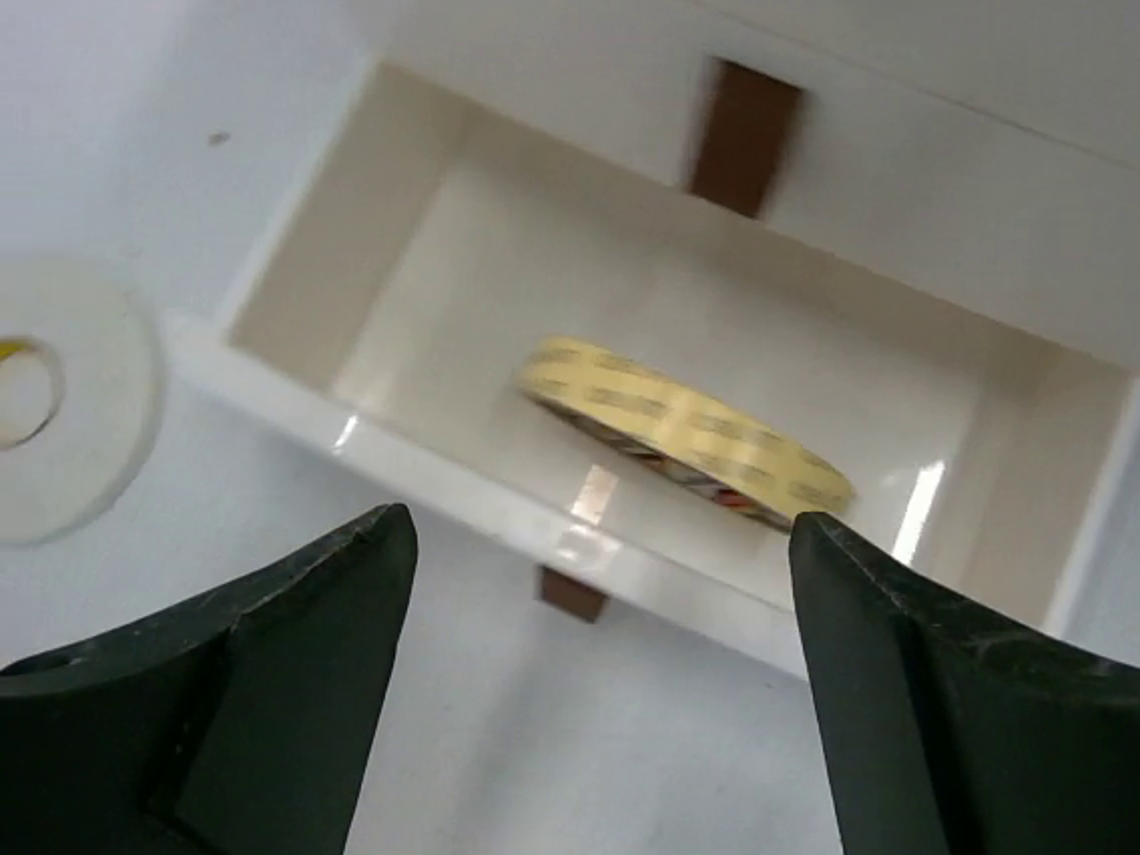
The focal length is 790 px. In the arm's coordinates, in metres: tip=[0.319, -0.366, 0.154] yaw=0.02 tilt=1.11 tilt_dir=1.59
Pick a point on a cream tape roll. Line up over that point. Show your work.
Cream tape roll: at (83, 370)
Spot straight below the gripper: (612, 552)
Offset right in the picture ≈ -0.203 m
Offset up in the picture ≈ 0.074 m
Picture right, in the arm's axes = (cos(yaw), sin(yaw)) = (cos(0.02), sin(0.02)) = (1.000, 0.020)
Picture up, in the arm's axes = (-sin(yaw), cos(yaw)) = (-0.020, 1.000)
Move = offset right × picture right + offset up × picture up = -0.203 × (1.000, 0.020) + 0.074 × (-0.020, 1.000) = (-0.204, 0.070) m
Goal = tip + move = (0.319, -0.366) + (-0.204, 0.070) = (0.115, -0.296) m
Distance to move = √((-0.204)² + 0.070²) = 0.216 m
Lined up before moving (within 0.02 m)? 0.216 ≥ 0.02, so no
